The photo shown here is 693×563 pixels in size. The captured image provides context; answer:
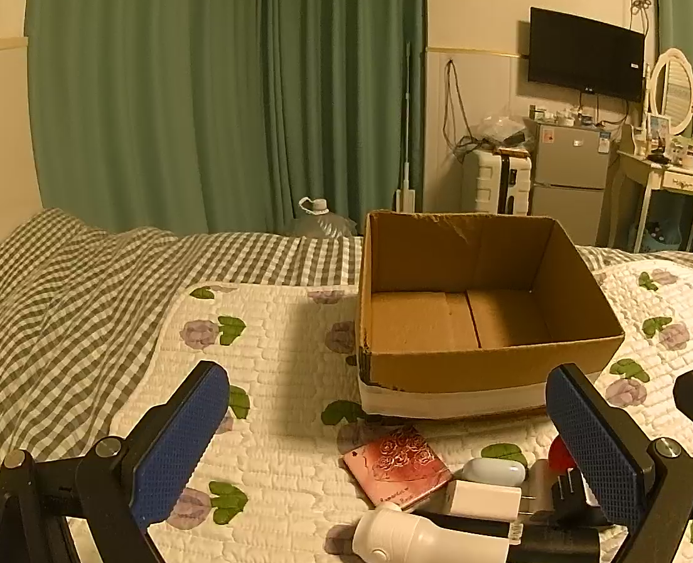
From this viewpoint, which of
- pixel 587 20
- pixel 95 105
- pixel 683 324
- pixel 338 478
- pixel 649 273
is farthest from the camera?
pixel 587 20

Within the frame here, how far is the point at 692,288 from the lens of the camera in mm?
374

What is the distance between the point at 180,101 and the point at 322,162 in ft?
3.592

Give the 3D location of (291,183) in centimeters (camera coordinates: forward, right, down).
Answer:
(229.3, -34.2, -59.2)

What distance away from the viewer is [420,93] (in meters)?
1.918

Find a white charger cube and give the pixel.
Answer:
[486, 499]

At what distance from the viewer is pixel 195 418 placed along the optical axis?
93 mm

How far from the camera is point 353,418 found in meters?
0.333

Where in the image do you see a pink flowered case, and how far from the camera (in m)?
(398, 467), 0.287 m

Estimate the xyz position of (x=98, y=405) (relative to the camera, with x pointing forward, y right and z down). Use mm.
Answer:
(299, -237, 120)

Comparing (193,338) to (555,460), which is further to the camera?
(193,338)

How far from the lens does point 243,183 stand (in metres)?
1.883

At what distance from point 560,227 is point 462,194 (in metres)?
1.668

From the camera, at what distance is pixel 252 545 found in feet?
0.712

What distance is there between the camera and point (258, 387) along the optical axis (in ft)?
1.171

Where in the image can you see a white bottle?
(432, 545)

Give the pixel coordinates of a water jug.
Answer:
(322,219)

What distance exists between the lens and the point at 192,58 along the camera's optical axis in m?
1.309

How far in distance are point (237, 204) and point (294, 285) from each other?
1493 millimetres

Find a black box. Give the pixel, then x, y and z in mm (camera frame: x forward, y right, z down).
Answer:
[555,545], at (192, 137, 188)

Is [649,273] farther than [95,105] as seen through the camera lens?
No

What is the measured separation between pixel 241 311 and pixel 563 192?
171.8 cm
